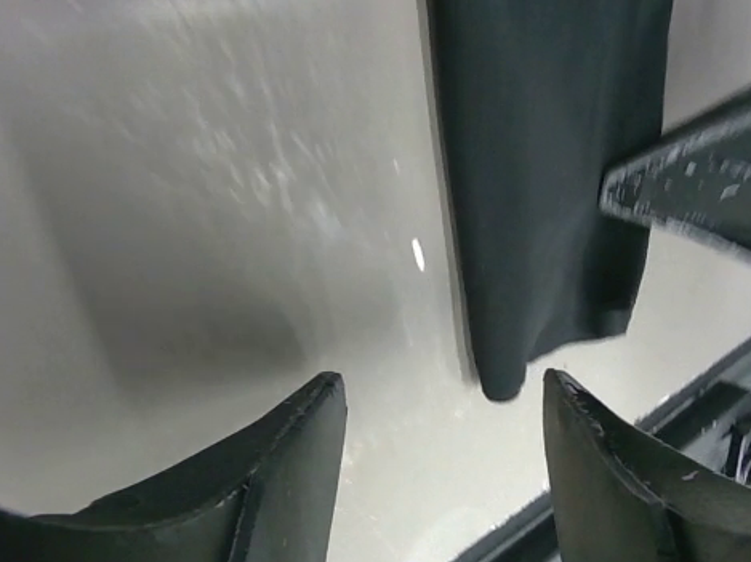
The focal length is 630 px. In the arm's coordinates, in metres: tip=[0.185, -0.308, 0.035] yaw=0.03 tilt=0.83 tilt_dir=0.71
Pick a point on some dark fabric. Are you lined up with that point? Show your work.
Dark fabric: pixel (548, 8)
Where the gripper would land if lowered vertically: (382, 350)
Gap right in the picture ≈ 0.053 m
Gap up in the picture ≈ 0.083 m
Picture right, in the arm's axes = (cos(yaw), sin(yaw)) = (cos(0.03), sin(0.03)) = (1.000, 0.030)
Picture up, in the arm's axes = (-sin(yaw), cos(yaw)) = (-0.030, 1.000)
Move = gap right × picture right + gap up × picture up = 0.053 × (1.000, 0.030) + 0.083 × (-0.030, 1.000) = (0.051, 0.085) m
Target = tip + move = (0.185, -0.308) + (0.051, 0.085) = (0.236, -0.223) m
Distance to move = √(0.051² + 0.085²) = 0.099 m
Lined up (within 0.02 m)? 0.099 ≥ 0.02, so no
